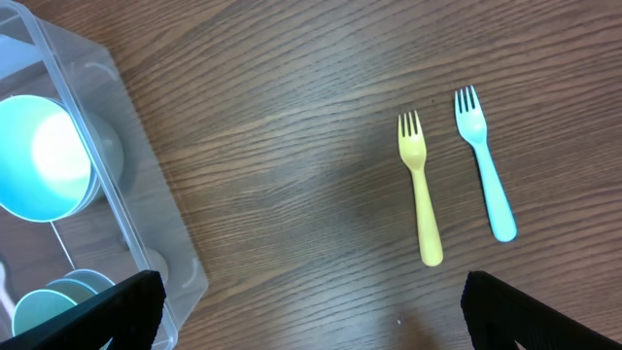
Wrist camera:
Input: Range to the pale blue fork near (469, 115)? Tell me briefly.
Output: 29.7 cm.
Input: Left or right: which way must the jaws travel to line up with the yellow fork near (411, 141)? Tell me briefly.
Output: Right.
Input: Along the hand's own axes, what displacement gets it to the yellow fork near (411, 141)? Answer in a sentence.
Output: It's 10.0 cm to the right, 2.8 cm down and 22.3 cm forward in the gripper's frame.
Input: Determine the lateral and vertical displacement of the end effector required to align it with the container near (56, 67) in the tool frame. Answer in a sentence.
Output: To center the container near (56, 67) on the tool axis, the gripper moves 19.7 cm to the left and 4.5 cm up.
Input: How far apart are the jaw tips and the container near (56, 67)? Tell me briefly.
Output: Something like 27.3 cm.
